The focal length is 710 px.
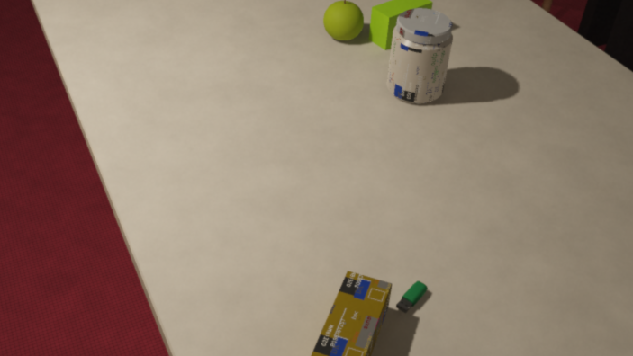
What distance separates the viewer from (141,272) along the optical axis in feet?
2.388

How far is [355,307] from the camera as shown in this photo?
2.155 feet

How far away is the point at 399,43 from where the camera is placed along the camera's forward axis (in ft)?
3.029

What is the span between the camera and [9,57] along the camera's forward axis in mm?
2622

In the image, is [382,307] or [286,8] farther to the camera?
[286,8]

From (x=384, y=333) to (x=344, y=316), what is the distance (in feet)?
0.186

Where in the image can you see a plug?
(411, 296)

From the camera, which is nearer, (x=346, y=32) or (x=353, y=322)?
(x=353, y=322)

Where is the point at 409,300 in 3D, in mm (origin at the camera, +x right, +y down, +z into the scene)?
(93, 123, 702)

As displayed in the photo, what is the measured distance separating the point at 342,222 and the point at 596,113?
426 millimetres

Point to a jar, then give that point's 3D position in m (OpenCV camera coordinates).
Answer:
(420,55), at (0.135, -0.160, 0.915)

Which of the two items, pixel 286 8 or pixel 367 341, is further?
pixel 286 8

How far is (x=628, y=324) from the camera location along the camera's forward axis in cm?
69.8

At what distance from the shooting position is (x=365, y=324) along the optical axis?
643mm

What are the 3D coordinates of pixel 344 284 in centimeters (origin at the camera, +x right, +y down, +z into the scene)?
(2.7, 10.2, 67.7)

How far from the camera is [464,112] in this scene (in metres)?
0.960

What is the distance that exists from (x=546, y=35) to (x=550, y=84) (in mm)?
145

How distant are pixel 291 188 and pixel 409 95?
0.775 feet

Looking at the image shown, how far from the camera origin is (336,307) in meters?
0.655
